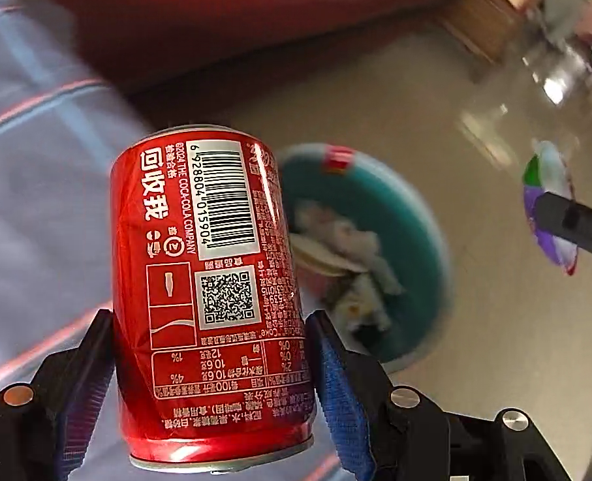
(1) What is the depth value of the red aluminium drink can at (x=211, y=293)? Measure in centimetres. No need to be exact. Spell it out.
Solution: Ten centimetres
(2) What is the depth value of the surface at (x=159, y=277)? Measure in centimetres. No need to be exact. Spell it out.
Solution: Ten centimetres
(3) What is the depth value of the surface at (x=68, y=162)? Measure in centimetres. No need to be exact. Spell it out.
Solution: Twenty-three centimetres
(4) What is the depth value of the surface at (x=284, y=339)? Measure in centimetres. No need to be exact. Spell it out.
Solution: Ten centimetres
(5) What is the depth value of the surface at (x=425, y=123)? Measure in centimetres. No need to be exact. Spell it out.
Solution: One hundred thirty-three centimetres
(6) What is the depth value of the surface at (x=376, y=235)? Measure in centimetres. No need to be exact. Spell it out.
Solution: Forty-four centimetres
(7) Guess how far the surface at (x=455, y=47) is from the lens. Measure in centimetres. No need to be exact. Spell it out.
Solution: One hundred eighty-five centimetres
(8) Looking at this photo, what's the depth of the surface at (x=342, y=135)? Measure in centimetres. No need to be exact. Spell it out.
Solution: One hundred eleven centimetres
